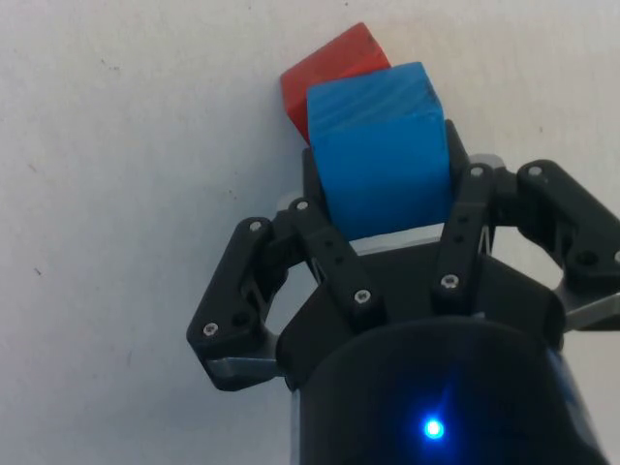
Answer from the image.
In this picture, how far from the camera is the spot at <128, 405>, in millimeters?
420 mm or so.
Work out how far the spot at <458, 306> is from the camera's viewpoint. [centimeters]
Maybe 13.4 cm.
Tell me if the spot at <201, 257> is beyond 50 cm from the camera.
No.
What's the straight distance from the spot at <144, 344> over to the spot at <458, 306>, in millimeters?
My estimate is 298 mm.
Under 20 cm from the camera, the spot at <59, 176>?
No.
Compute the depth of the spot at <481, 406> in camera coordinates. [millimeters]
Looks like 105 mm.
